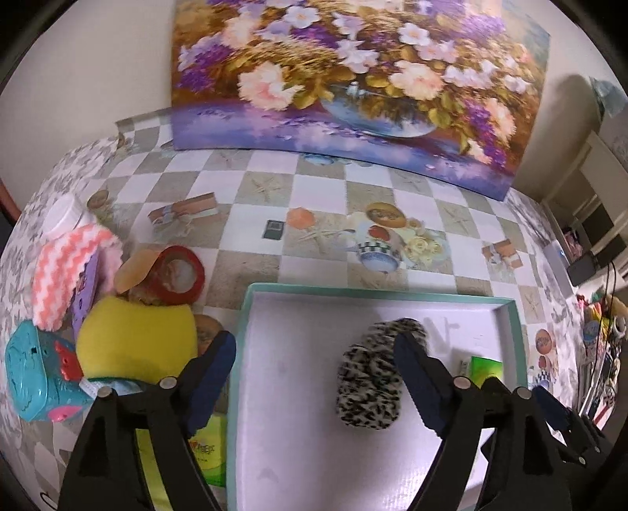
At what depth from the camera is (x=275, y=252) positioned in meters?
0.243

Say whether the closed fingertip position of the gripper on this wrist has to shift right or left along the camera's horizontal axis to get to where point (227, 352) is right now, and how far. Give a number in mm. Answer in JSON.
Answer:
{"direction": "left", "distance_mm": 38}

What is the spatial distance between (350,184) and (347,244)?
0.097 meters

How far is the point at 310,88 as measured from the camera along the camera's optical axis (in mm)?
255

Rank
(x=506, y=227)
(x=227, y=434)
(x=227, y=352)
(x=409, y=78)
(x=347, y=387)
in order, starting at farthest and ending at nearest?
(x=506, y=227)
(x=409, y=78)
(x=347, y=387)
(x=227, y=434)
(x=227, y=352)

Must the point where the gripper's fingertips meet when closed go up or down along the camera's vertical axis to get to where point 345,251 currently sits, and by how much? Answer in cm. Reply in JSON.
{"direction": "up", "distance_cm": 5.4}

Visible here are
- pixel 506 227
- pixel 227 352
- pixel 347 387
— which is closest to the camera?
pixel 227 352

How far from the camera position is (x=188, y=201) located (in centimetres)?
26.6

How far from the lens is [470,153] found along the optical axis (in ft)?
0.968

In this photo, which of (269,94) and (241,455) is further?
(269,94)

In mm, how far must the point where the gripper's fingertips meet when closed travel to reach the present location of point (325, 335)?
79

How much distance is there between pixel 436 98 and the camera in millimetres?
246

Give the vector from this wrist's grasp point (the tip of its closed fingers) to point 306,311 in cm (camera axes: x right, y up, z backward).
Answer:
(-0.6, -0.2, -8.3)

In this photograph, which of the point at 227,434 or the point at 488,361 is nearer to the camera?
the point at 227,434

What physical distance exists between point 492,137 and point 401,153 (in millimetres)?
173

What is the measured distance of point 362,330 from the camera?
0.210m

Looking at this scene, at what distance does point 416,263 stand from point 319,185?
15.4cm

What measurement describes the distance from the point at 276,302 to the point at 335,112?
262 millimetres

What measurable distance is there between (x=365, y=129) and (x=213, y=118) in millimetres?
222

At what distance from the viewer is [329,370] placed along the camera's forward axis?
19.1 centimetres

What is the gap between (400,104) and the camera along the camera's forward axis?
10.28 inches

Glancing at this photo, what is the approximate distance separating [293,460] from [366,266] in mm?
198

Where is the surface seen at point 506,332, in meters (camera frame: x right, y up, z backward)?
(0.233, -0.075, -0.214)

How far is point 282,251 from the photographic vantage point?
244 mm

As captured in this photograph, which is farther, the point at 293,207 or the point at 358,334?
the point at 293,207

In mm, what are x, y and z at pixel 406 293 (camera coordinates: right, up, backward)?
(86, -21, -208)

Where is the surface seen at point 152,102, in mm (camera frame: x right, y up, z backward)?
(-329, 343, -321)
